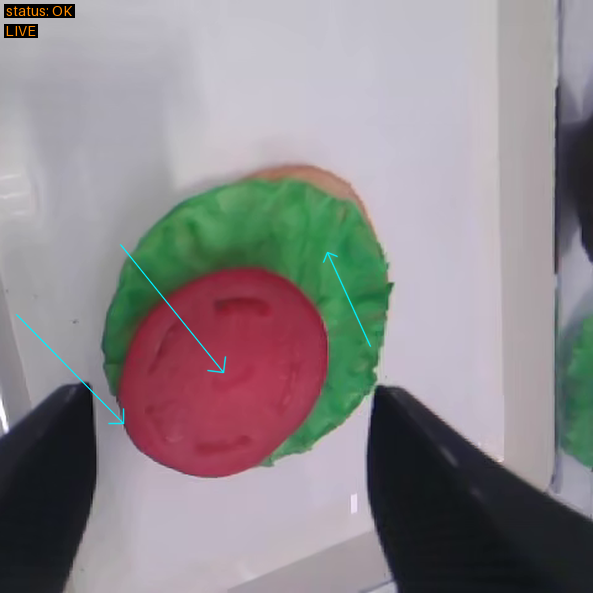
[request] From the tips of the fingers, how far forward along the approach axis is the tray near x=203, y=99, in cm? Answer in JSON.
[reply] {"result_cm": 13.2}
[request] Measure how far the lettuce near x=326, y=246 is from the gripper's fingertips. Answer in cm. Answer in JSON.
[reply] {"result_cm": 12.7}
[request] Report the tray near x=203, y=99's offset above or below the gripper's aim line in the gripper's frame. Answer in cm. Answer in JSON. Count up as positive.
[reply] {"up_cm": 4.6}
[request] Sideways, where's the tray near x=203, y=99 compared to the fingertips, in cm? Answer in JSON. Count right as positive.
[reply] {"right_cm": -0.9}
